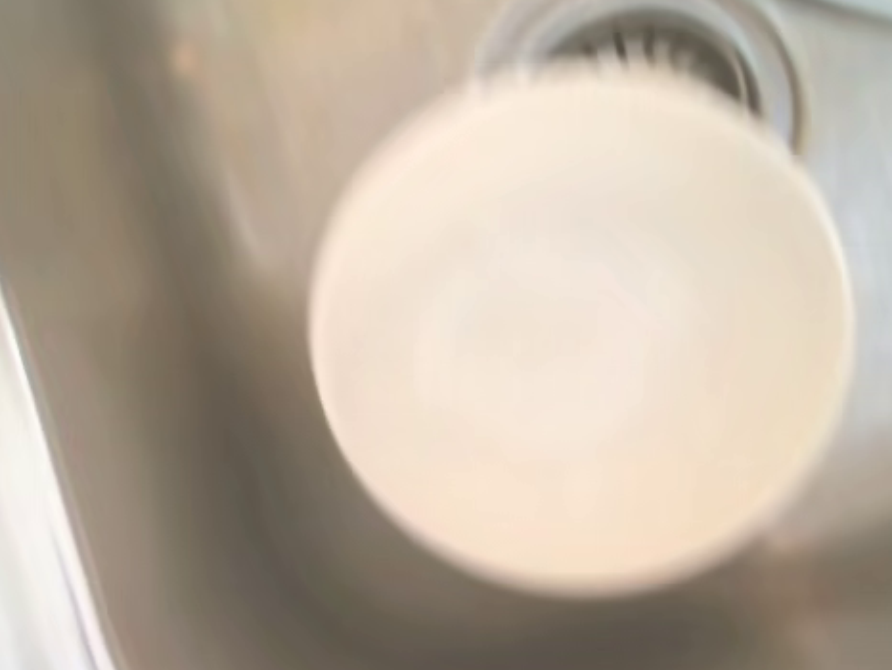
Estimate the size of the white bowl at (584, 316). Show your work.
Real size ≈ 15.4 cm
Opposite edges: (311, 331), (850, 331)
Apparent size = 850 - 311 = 539 px
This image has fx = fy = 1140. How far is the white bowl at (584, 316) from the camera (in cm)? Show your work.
Distance from the camera = focal length * real size / apparent size = 1140 * 15.4 / 539 = 32.6 cm
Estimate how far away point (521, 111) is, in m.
0.335
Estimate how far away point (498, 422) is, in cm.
35.7
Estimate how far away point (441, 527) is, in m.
0.339
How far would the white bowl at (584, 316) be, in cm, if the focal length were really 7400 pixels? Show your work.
Distance from the camera = focal length * real size / apparent size = 7400 * 15.4 / 539 = 211.4 cm
